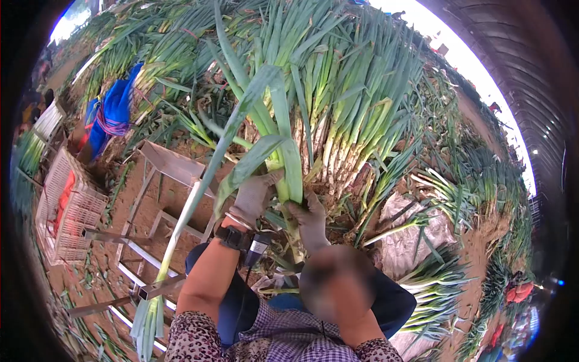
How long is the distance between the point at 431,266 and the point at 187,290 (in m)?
1.460

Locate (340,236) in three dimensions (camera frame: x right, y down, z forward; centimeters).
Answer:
(23.0, 26.7, 88.9)

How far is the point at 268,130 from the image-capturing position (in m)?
0.357

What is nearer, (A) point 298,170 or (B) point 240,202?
(B) point 240,202

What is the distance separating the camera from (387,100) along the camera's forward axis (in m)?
0.731

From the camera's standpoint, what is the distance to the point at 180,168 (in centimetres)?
53.4

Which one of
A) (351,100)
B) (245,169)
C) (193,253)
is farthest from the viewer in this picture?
(351,100)

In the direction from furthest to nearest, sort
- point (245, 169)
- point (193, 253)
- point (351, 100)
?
point (351, 100) → point (193, 253) → point (245, 169)

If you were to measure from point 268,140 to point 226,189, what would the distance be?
10.1 centimetres

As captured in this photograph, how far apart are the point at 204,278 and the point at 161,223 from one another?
616 millimetres

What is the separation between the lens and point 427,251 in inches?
40.29

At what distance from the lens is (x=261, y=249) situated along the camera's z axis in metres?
0.322

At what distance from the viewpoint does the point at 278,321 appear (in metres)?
0.359

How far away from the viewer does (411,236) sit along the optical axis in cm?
104.0

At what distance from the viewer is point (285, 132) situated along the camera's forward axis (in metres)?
0.350

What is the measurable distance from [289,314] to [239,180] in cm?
38.5

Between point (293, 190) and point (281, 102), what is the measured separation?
0.593ft

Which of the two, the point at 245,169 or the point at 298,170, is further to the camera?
the point at 298,170

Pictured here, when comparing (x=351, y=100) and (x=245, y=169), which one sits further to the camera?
(x=351, y=100)

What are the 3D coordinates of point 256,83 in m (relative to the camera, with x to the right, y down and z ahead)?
(-0.067, -0.175, 0.287)

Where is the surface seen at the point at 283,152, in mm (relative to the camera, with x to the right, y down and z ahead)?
(-21, -61, 362)

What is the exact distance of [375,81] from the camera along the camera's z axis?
68.0cm

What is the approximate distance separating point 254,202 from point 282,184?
0.252ft
